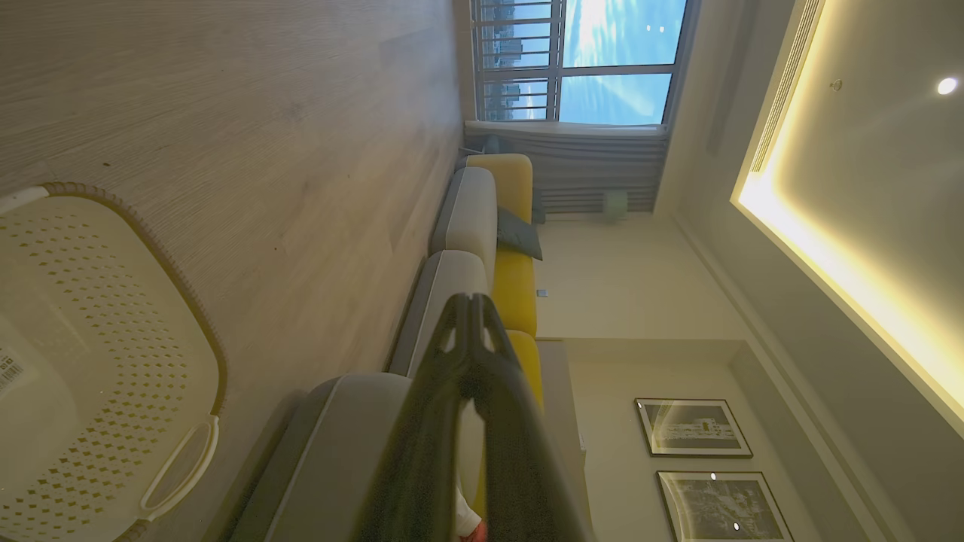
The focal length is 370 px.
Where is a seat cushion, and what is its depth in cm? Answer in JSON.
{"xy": [514, 288], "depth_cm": 262.1}
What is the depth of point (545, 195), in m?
4.019
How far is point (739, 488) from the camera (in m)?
2.105
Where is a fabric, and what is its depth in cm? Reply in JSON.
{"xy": [590, 159], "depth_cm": 379.5}
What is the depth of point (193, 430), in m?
0.401
